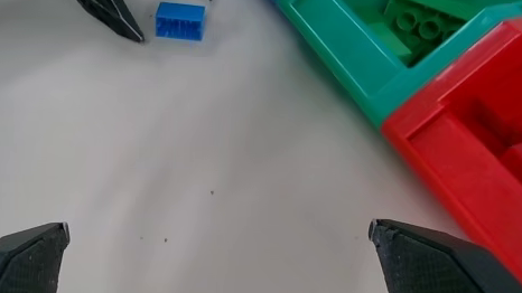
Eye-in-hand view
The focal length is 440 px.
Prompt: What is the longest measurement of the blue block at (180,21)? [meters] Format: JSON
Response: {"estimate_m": 0.032}

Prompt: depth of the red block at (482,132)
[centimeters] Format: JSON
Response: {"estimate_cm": 19.9}

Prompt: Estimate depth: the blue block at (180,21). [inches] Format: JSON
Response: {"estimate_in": 11.4}

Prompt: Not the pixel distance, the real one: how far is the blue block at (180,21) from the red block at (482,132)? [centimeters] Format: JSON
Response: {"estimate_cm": 18.8}

